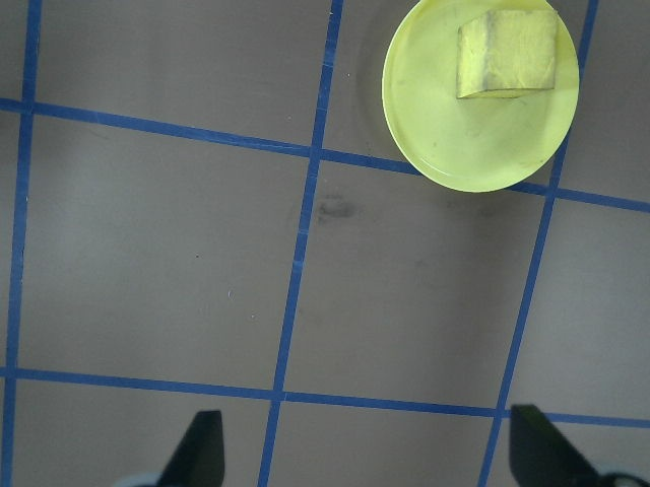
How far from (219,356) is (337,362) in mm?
115

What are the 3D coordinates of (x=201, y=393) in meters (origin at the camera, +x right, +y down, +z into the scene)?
(-0.123, 0.145, 0.454)

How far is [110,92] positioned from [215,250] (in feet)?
0.523

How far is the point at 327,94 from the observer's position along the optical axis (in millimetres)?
417

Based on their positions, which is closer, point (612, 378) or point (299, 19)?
point (299, 19)

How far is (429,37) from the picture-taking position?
0.416 metres

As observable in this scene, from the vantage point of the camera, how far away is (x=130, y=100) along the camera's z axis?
1.302 feet

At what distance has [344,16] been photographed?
407 mm

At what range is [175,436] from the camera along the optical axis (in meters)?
0.459

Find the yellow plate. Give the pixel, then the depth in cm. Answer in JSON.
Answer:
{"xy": [438, 132], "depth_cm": 43.3}

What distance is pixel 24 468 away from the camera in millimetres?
445

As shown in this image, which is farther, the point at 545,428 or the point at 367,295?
the point at 367,295

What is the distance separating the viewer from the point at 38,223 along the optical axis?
1.330 ft

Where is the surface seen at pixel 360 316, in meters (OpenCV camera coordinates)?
(0.030, 0.072, 0.460)

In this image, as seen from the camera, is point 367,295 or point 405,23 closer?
point 405,23

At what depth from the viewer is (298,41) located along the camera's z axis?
1.330 feet

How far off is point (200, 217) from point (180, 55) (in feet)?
0.455

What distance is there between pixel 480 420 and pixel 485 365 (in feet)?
0.206
